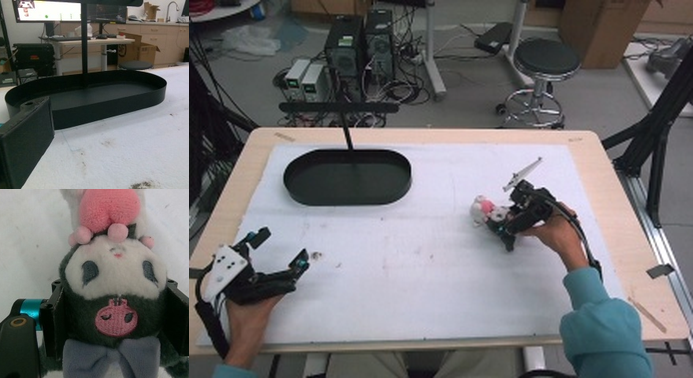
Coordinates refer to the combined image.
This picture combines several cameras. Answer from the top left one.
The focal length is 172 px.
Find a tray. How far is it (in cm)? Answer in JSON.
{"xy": [86, 97], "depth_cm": 33.7}
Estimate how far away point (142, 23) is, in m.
2.846
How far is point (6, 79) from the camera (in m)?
1.355
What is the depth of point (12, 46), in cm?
245.3
